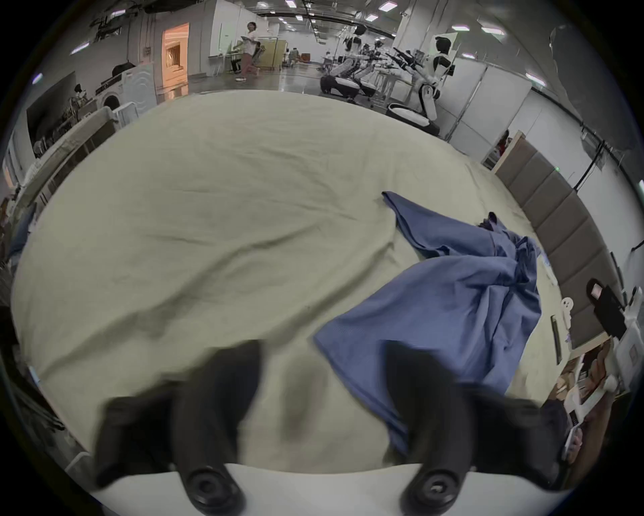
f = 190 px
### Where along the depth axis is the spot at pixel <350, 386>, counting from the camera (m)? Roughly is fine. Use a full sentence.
The spot at pixel <350, 386> lies at roughly 0.13 m from the camera.

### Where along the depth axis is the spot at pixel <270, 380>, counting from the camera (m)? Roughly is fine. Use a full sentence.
The spot at pixel <270, 380> lies at roughly 0.12 m from the camera.

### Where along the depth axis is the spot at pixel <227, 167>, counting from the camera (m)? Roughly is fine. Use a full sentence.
The spot at pixel <227, 167> lies at roughly 0.25 m from the camera.

